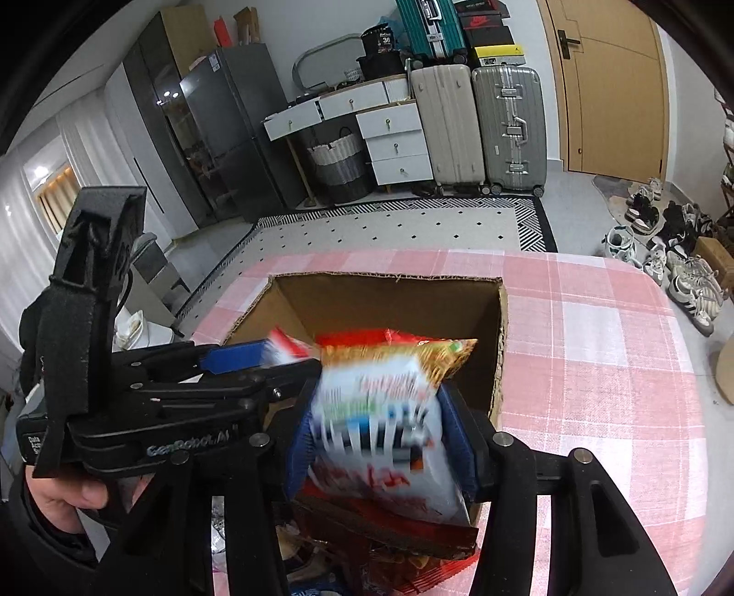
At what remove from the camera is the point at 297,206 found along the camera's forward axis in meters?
2.307

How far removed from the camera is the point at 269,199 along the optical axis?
2213mm

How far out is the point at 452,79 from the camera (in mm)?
1160

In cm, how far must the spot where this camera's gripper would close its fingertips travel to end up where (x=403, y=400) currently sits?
3.8

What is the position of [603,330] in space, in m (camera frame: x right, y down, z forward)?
(0.258, 0.017, 0.249)

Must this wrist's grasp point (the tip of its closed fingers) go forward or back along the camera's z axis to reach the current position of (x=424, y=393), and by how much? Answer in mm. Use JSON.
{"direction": "back", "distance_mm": 33}

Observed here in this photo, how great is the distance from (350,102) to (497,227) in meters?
1.224

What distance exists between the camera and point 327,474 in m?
0.093

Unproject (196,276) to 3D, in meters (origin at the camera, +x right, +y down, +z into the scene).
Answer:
(-1.608, -0.350, 2.090)

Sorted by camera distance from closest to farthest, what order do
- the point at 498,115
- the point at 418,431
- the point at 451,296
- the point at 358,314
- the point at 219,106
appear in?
the point at 418,431 → the point at 451,296 → the point at 358,314 → the point at 498,115 → the point at 219,106

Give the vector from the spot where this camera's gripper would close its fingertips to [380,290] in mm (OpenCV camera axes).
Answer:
(0, -57, 100)

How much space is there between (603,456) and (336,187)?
2237 millimetres

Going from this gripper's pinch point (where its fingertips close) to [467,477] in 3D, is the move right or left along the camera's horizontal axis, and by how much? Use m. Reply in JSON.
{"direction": "right", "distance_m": 0.024}

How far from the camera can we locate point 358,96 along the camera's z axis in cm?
139.4

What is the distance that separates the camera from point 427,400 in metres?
0.094

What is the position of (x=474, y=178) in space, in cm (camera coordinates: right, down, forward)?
(62.1, -90.1, 162.2)

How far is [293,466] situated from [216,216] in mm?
3441

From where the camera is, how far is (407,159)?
1709 mm

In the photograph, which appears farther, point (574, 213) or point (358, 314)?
point (574, 213)

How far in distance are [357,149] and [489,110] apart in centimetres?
102.2

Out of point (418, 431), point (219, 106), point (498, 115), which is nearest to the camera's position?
point (418, 431)

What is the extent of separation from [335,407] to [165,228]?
4147 mm

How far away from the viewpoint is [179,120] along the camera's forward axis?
1785mm

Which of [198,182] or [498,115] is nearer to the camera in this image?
[498,115]

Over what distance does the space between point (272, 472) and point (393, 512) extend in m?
0.056

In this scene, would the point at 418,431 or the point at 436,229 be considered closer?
the point at 418,431

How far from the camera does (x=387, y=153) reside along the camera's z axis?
1.711m
